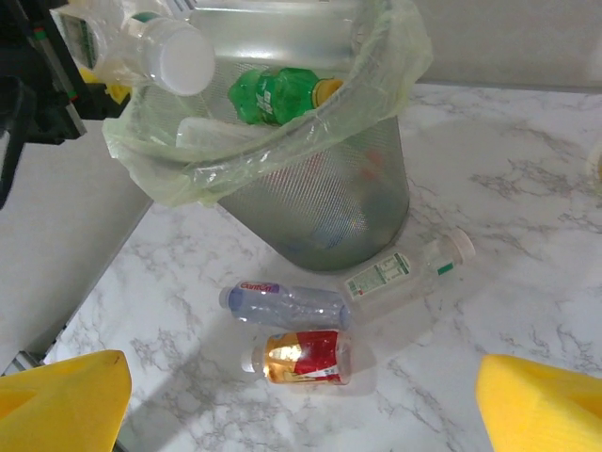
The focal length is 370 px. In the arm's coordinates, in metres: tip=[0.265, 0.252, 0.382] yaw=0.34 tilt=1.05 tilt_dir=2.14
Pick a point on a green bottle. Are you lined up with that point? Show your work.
Green bottle: at (273, 96)
Going straight down, the gripper lands at: (433, 445)
Gap right in the image ≈ -0.077 m
Gap up in the image ≈ 0.286 m
Image right, in the arm's axes = (cos(yaw), sin(yaw)) = (cos(0.34), sin(0.34)) = (0.943, 0.333)
Image up, in the arm's axes = (-sin(yaw), cos(yaw)) = (-0.333, 0.943)
Move = gap right × image right + gap up × image up = -0.077 × (0.943, 0.333) + 0.286 × (-0.333, 0.943) = (-0.168, 0.244) m
Goal = tip + move = (0.265, 0.252) + (-0.168, 0.244) = (0.097, 0.496) m
Distance to move = √((-0.168)² + 0.244²) = 0.296 m
Lined up (within 0.02 m)? 0.296 ≥ 0.02, so no
